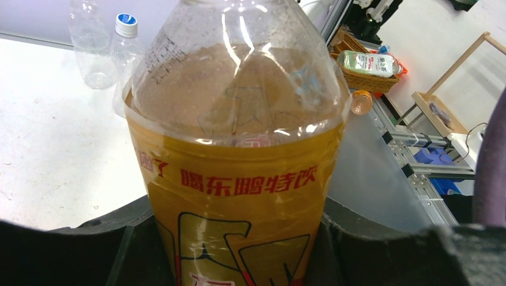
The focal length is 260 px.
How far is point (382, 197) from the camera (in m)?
0.620
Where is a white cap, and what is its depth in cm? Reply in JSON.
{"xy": [125, 29], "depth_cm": 39.1}
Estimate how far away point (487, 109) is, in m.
1.812
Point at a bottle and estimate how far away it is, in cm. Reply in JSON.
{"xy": [90, 37], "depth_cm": 47.3}
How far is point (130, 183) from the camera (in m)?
0.447
